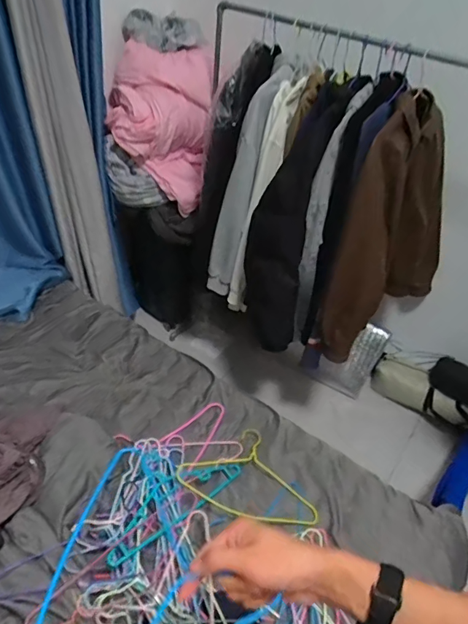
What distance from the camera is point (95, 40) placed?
58.30 inches

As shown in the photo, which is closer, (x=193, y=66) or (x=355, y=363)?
(x=193, y=66)

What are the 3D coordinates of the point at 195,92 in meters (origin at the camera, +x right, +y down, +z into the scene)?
(-0.147, -0.829, 1.703)

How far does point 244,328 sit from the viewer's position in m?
1.921

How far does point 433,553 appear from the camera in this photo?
1034mm

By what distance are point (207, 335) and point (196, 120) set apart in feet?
3.038

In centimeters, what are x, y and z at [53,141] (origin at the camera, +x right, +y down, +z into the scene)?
(-62.0, -58.6, 155.2)

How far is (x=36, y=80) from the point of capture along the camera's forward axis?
4.692 ft

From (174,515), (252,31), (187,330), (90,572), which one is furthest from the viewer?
(187,330)

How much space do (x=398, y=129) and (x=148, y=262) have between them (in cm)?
125.6

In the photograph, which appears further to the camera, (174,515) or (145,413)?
(145,413)

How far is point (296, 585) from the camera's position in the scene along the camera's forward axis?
430mm

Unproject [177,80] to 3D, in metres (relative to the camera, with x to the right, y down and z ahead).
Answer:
(-0.214, -0.884, 1.720)

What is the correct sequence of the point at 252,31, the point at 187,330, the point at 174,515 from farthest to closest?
the point at 187,330 > the point at 252,31 > the point at 174,515

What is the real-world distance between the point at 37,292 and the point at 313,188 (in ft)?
3.280

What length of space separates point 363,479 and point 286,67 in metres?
1.196

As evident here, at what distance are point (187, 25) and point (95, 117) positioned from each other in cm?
50.0

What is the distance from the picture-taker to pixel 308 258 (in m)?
1.383

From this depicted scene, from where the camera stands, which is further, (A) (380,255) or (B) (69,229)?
(B) (69,229)

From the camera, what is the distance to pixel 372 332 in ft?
6.225

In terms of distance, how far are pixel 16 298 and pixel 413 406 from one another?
1697mm

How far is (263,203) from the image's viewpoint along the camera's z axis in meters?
1.345

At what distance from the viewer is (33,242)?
5.568ft
